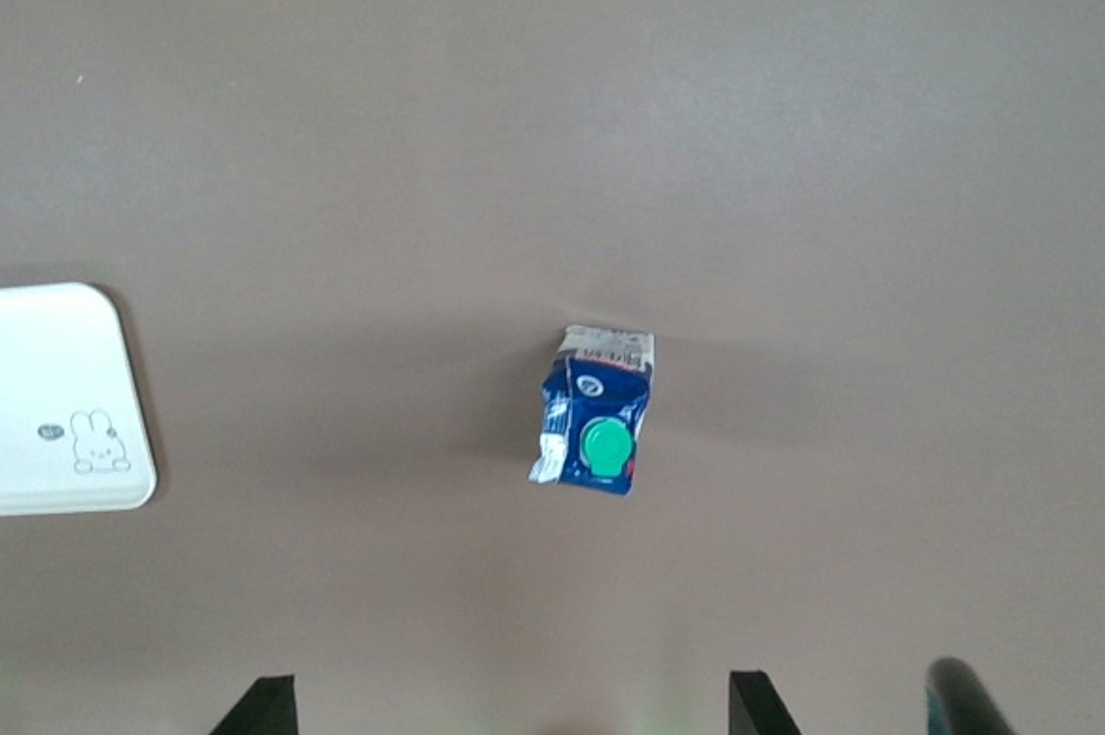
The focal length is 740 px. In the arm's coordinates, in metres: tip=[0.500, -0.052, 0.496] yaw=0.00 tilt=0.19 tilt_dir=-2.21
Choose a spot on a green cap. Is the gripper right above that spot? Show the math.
Green cap: at (605, 442)
Where the gripper would land: (597, 378)
Offset right in the image ≈ 0.007 m
Offset up in the image ≈ -0.033 m
Image right, in the arm's axes = (cos(yaw), sin(yaw)) = (cos(0.00), sin(0.00)) = (1.000, 0.000)
Image up, in the arm's axes = (-sin(yaw), cos(yaw)) = (0.000, 1.000)
Move = offset right * image right + offset up * image up = 0.007 * (1.000, 0.000) + (-0.033) * (0.000, 1.000) = (0.007, -0.033) m
New position = tip + move = (0.500, -0.052) + (0.007, -0.033) = (0.507, -0.085) m
Distance to move = sqrt(0.007^2 + (-0.033)^2) = 0.034 m
Lined up (within 0.02 m)? 0.034 >= 0.02, so no
